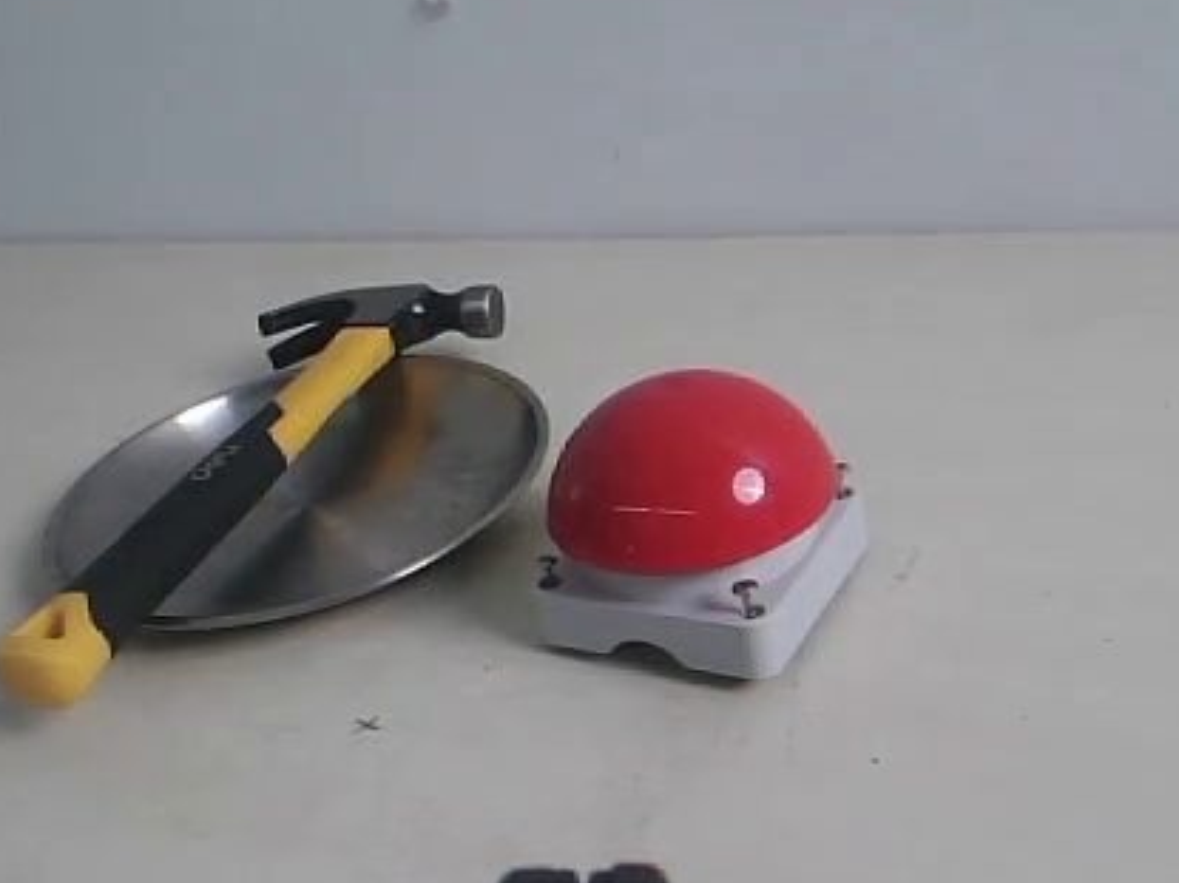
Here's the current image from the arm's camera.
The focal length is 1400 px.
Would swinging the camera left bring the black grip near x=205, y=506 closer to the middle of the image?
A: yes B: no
A
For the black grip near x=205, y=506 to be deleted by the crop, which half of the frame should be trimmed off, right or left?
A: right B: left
B
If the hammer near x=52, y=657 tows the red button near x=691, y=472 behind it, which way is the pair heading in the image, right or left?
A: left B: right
A
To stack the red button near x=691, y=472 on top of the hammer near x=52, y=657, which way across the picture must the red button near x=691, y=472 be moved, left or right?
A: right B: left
B
